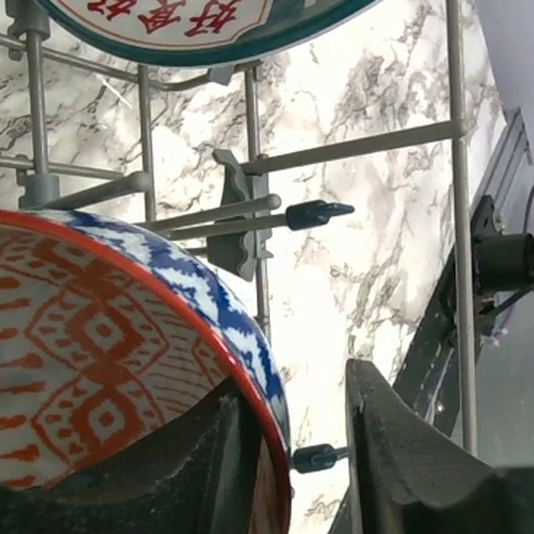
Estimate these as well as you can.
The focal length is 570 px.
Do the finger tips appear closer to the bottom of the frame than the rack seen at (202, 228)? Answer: Yes.
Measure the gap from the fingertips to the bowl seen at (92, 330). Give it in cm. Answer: Around 5.8 centimetres to the bowl seen at (92, 330).
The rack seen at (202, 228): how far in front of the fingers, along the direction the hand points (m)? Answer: Estimated 0.078 metres.
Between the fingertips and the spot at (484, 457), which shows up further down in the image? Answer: In the image, the spot at (484, 457) appears further down.
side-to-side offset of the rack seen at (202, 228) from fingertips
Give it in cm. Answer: About 4.1 centimetres to the left, I think.
